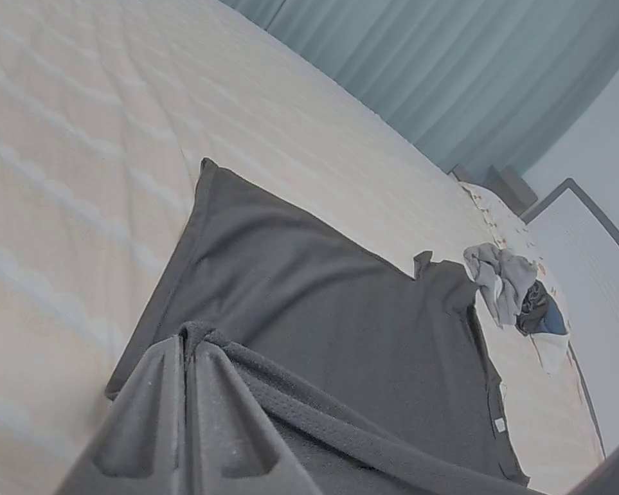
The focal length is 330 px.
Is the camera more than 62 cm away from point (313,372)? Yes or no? no
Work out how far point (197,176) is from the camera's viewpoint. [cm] around 34.4 cm
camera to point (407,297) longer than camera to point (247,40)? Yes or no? no
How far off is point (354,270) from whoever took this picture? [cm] around 44.9 cm
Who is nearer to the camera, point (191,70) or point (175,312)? point (175,312)
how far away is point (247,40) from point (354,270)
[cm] around 82.7 cm
